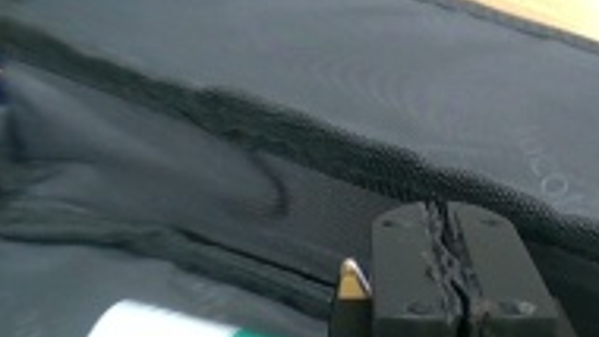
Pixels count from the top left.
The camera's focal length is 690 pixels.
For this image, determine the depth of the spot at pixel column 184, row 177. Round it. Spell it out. sixteen centimetres
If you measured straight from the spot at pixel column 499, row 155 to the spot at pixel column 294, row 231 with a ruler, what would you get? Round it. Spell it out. five centimetres
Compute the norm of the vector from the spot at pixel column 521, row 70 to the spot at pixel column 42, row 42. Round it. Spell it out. eleven centimetres
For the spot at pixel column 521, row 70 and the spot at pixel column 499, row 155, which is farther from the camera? the spot at pixel column 521, row 70
